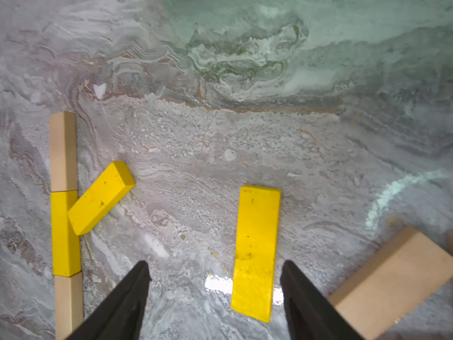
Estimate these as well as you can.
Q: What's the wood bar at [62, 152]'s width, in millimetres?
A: 33mm
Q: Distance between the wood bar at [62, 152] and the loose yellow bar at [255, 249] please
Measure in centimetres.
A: 23.8cm
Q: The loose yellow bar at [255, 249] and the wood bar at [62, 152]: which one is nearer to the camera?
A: The loose yellow bar
